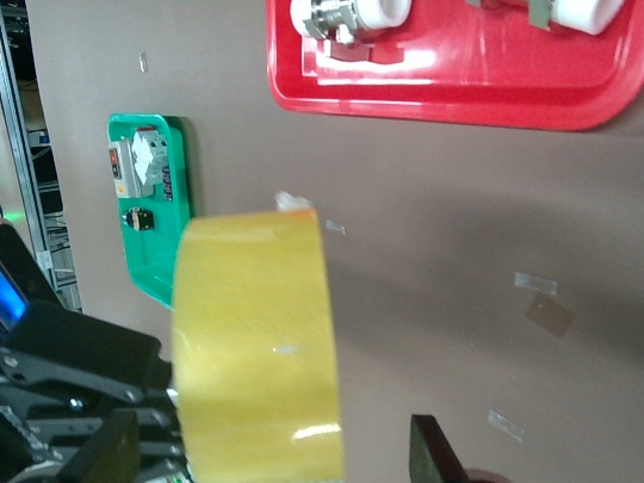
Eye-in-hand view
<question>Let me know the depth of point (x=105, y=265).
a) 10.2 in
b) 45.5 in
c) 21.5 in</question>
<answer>b) 45.5 in</answer>
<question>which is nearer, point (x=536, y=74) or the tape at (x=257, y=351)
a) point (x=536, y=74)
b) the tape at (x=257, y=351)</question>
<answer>b) the tape at (x=257, y=351)</answer>
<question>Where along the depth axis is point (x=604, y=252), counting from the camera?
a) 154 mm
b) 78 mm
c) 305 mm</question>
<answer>c) 305 mm</answer>
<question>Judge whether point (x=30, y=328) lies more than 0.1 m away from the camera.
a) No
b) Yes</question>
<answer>b) Yes</answer>
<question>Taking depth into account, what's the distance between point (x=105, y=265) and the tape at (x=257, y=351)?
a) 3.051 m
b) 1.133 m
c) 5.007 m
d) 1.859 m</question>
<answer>b) 1.133 m</answer>
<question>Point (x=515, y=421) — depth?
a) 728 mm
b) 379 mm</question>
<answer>b) 379 mm</answer>
